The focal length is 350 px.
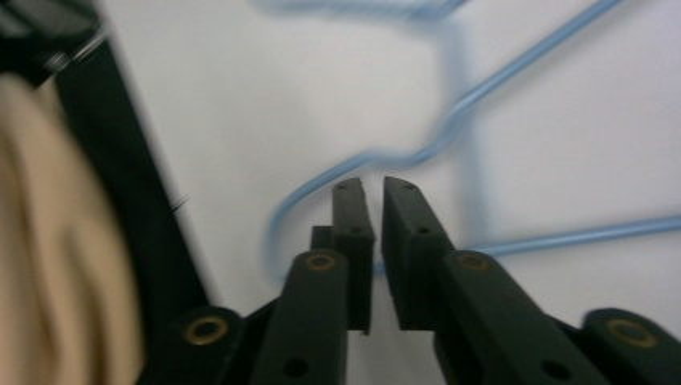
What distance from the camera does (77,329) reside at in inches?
7.27

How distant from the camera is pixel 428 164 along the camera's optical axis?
0.132 m

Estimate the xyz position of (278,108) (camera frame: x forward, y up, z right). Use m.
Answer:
(0.153, 0.037, -0.027)

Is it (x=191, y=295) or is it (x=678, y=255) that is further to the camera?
(x=191, y=295)

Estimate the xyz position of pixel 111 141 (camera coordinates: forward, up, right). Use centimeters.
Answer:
(21.4, 3.1, -14.1)

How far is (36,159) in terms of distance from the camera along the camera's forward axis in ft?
0.680

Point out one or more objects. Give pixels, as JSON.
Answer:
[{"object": "hanger", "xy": [450, 127]}]

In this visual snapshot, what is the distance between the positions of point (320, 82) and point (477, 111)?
0.214ft

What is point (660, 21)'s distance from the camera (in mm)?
119

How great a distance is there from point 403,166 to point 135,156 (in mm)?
166

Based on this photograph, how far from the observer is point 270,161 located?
15.0cm

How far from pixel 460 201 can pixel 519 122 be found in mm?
36

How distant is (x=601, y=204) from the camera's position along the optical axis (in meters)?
0.115

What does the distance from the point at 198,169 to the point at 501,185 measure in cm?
12.7

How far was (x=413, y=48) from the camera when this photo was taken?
141mm

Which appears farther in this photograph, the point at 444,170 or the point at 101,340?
the point at 101,340

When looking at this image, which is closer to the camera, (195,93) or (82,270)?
(195,93)

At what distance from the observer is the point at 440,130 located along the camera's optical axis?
13.3cm
